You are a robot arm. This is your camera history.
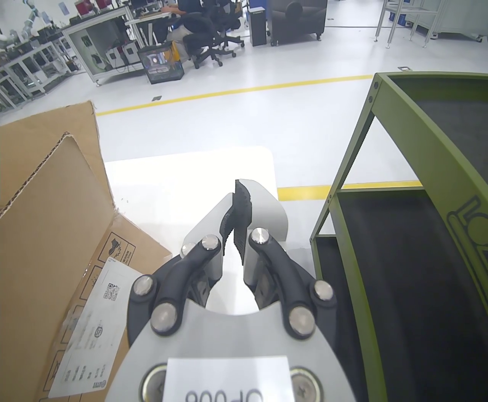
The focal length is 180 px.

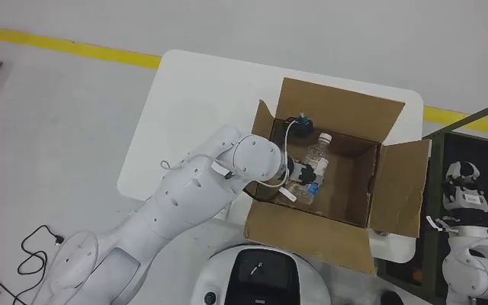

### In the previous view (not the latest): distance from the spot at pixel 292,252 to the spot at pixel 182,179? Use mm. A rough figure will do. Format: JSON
{"answer_mm": 690}

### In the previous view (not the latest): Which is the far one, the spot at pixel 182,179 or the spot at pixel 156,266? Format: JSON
{"answer": "spot at pixel 182,179"}

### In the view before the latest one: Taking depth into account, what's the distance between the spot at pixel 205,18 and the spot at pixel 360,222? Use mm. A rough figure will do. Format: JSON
{"answer_mm": 3089}

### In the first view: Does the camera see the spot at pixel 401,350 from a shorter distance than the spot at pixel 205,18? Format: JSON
{"answer": true}

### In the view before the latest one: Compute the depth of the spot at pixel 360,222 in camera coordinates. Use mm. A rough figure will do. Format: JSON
{"answer_mm": 497}

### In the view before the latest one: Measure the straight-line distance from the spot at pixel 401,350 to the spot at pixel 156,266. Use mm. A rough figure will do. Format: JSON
{"answer_mm": 517}

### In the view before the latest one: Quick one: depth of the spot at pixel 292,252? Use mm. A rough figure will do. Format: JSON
{"answer_mm": 901}

